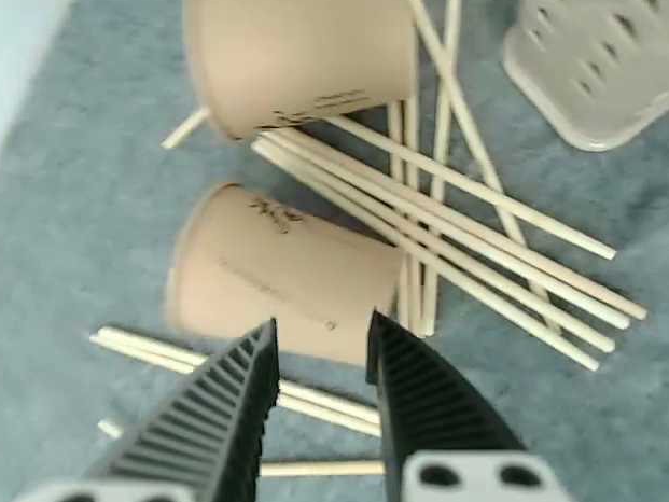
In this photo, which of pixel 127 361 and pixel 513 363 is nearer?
pixel 513 363

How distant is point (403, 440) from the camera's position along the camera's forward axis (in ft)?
0.28

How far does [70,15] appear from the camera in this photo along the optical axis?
304 mm

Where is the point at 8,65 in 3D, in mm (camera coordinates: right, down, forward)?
(-213, -121, 314)

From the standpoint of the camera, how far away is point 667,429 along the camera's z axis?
0.20 meters

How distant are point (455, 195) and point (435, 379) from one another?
0.476 ft

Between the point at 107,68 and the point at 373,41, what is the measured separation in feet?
0.62

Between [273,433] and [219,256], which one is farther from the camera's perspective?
[273,433]

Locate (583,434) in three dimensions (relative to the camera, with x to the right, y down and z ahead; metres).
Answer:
(0.108, 0.080, 0.213)

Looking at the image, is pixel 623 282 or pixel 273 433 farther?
pixel 273 433

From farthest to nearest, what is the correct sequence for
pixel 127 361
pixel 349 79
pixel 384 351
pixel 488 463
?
1. pixel 127 361
2. pixel 349 79
3. pixel 384 351
4. pixel 488 463

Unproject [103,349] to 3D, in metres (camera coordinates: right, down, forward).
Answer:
(-0.134, 0.057, 0.281)

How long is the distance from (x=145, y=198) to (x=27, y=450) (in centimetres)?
17.2

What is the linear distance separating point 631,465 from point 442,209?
136 millimetres

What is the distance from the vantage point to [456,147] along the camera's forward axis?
9.13 inches

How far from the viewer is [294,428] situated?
0.25 m

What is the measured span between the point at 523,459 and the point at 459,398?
19 millimetres

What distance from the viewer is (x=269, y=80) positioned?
0.631 ft

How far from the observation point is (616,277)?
21.1cm

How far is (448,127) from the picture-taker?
0.23 meters

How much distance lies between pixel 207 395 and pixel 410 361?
0.143 feet

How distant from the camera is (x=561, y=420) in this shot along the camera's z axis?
0.21m

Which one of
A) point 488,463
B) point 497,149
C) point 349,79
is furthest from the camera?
point 497,149
